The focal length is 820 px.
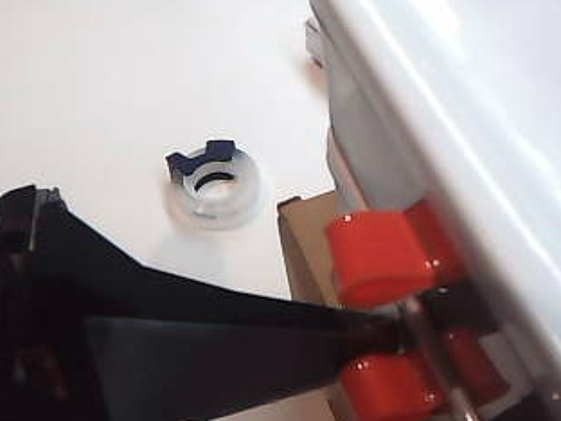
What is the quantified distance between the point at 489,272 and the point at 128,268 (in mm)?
93

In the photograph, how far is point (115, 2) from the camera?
0.587 meters

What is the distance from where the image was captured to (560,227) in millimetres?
111

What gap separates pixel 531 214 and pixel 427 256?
3.2cm

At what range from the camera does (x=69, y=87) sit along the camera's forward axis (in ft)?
1.746

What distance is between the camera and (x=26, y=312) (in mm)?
177

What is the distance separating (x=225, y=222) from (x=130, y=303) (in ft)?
0.876

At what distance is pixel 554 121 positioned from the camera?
12.4cm

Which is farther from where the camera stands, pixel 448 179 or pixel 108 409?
pixel 108 409

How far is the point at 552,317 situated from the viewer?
0.105 metres

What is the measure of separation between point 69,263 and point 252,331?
1.69 inches

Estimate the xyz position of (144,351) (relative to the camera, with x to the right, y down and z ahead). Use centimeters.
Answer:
(-3.0, 3.1, 18.5)

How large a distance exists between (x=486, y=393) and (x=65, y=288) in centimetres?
8.7

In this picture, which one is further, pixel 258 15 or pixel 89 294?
pixel 258 15

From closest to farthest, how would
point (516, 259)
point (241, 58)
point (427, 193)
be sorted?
point (516, 259) < point (427, 193) < point (241, 58)

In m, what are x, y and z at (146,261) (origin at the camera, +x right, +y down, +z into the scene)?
(-0.071, 0.027, 0.434)

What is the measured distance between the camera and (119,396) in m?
0.194

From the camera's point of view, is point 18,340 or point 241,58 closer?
point 18,340

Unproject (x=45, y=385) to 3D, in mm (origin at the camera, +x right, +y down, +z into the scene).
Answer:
(-54, 40, 190)

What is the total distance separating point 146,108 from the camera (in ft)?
1.669

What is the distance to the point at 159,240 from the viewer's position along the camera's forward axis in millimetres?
441

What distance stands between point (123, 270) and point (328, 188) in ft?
0.902

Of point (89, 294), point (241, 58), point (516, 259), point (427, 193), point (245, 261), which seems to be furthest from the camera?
point (241, 58)
